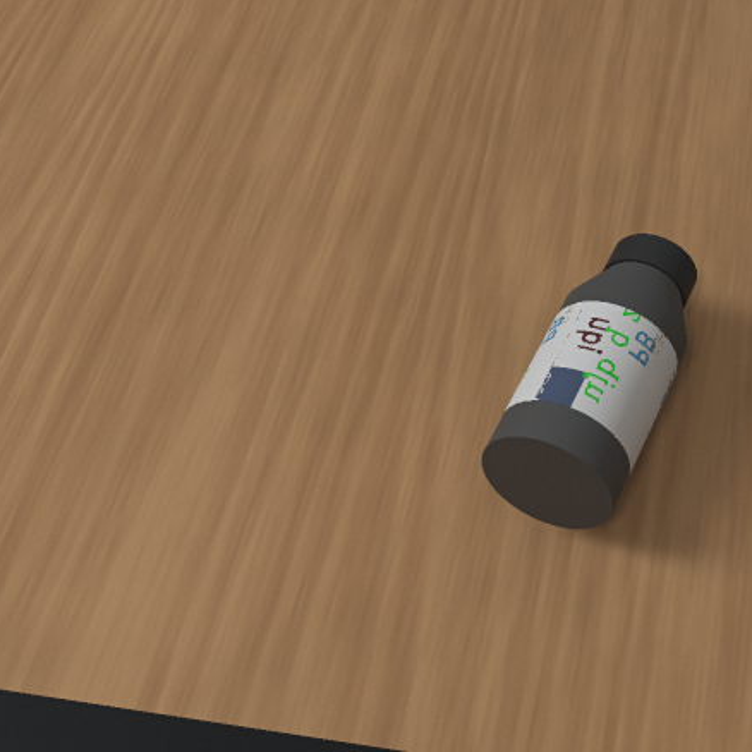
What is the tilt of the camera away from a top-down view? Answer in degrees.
36
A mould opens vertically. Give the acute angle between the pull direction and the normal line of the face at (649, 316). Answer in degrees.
22
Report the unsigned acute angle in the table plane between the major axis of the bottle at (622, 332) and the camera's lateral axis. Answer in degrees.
64
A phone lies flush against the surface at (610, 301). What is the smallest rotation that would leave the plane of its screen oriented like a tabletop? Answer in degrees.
14
